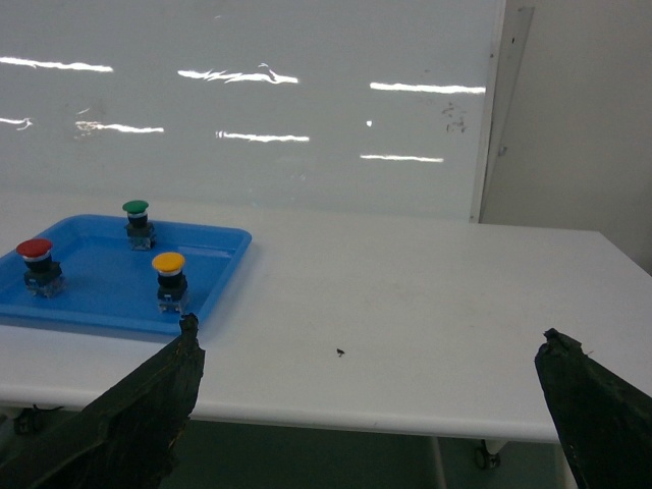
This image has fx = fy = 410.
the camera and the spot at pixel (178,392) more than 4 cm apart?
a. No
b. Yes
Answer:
b
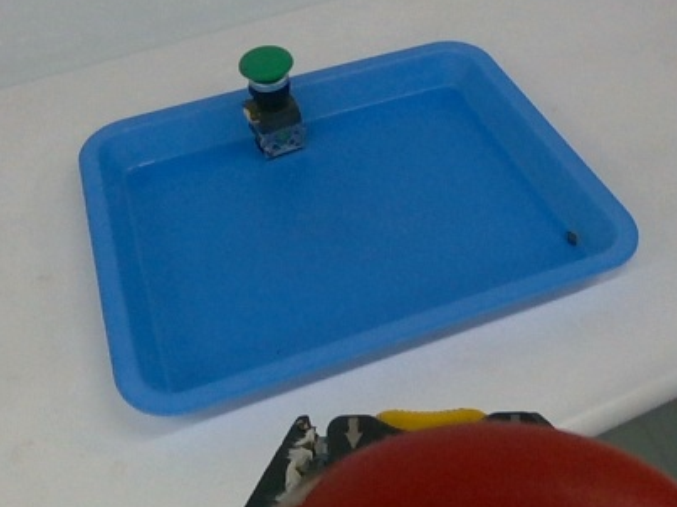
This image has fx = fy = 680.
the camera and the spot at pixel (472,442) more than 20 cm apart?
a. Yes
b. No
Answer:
b
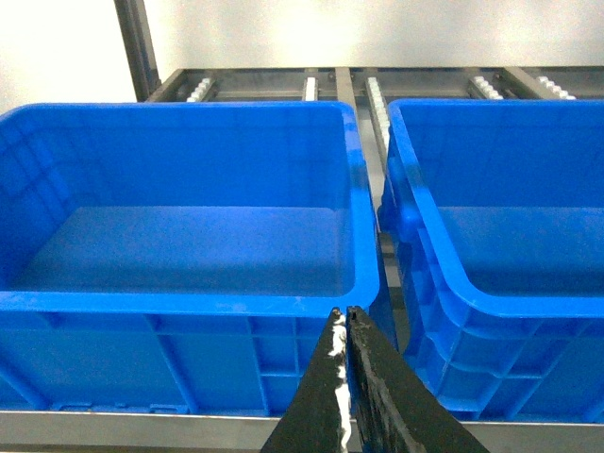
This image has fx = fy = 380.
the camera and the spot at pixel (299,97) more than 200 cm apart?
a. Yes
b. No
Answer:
b
